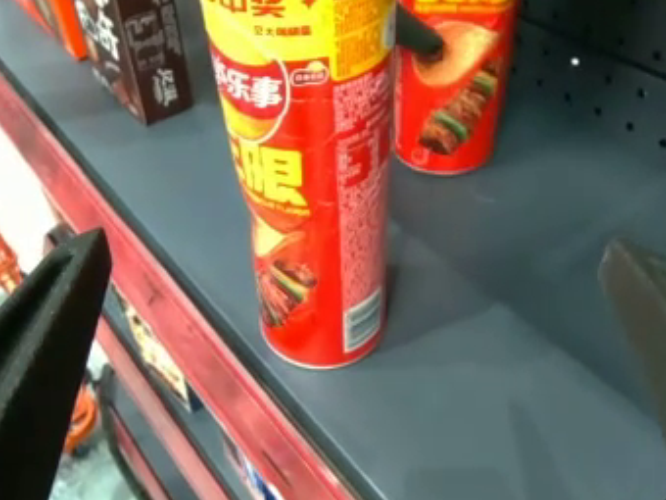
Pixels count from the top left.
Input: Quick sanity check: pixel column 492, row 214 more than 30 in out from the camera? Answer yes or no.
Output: no
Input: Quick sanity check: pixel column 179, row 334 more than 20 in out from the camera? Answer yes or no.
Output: no
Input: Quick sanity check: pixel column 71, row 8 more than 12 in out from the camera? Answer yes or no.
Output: yes
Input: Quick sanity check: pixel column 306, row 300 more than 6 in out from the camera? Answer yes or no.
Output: yes
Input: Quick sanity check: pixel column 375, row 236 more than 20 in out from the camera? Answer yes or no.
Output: no
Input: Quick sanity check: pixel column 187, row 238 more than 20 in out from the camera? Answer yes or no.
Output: no
